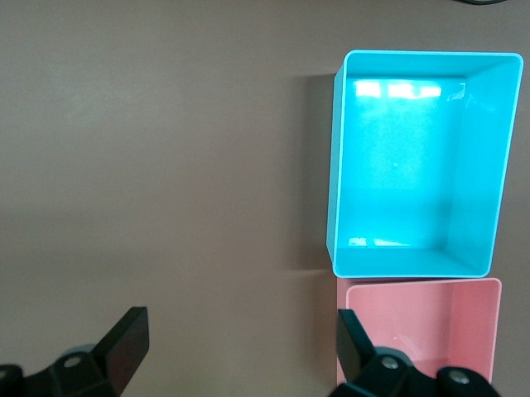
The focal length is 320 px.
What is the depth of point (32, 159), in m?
0.52
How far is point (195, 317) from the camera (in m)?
0.59
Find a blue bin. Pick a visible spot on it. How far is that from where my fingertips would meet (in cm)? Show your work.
Where the fingertips would meet: pixel (245, 316), depth ~ 16.4 cm
Blue bin: pixel (424, 119), depth ~ 53.3 cm
Ahead = object depth - fingertip depth = 53.3 - 16.4 = 36.9 cm
Right of the fingertips ~ 27.4 cm
Down from the fingertips ~ -19.4 cm
Straight-line distance = sqrt(ahead**2 + right**2 + down**2) = sqrt(36.9**2 + 27.4**2 + (-19.4)**2) = 49.9 cm
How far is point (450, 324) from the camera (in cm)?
60.3
